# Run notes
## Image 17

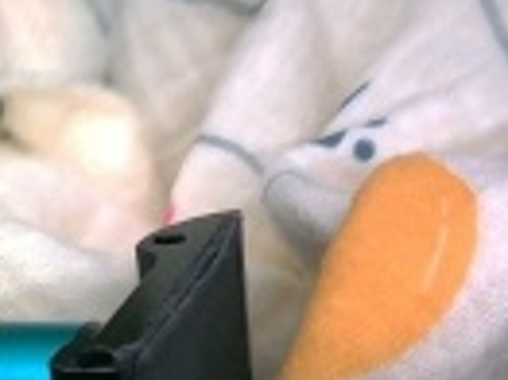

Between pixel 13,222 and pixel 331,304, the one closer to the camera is pixel 331,304.
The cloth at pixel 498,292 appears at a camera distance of 87 mm.
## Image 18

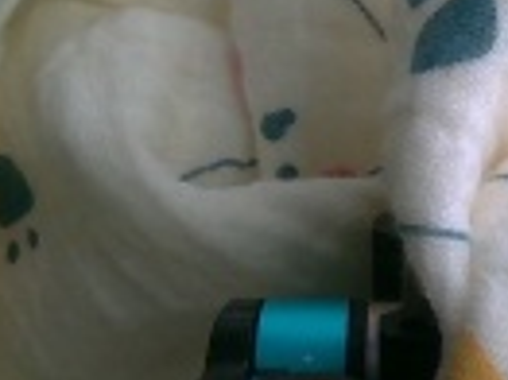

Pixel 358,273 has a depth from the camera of 98 mm.
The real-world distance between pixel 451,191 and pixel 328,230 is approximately 19 mm.
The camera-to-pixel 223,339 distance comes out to 87 mm.
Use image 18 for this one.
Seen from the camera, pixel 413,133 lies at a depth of 86 mm.
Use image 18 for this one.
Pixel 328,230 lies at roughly 97 mm from the camera.
